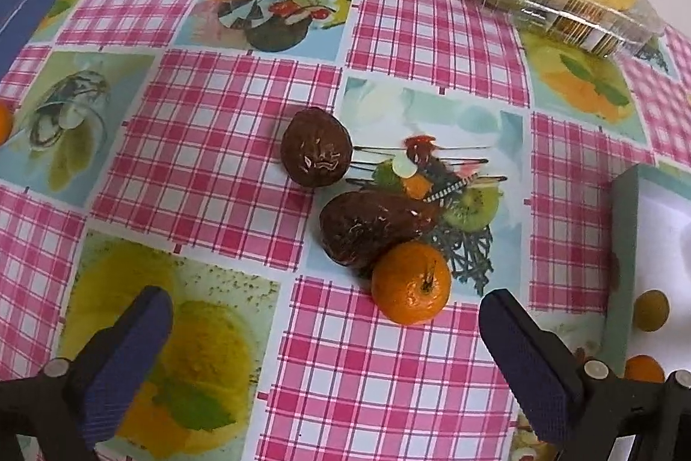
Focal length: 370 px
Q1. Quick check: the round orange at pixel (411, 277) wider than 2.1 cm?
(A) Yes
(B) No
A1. (A)

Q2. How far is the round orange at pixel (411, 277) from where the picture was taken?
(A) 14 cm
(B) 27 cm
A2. (A)

